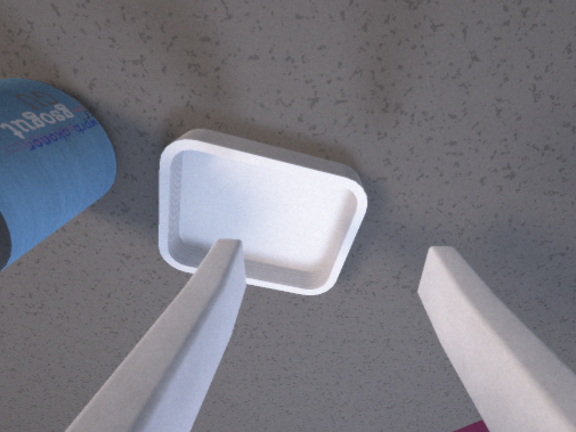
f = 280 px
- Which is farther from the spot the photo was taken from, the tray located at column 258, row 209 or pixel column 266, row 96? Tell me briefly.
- That's the tray located at column 258, row 209.
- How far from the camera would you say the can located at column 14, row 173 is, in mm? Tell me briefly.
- Maybe 117 mm.
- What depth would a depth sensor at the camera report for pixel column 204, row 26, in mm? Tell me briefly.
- Close to 136 mm.
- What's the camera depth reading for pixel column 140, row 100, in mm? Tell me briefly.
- I'd say 158 mm.
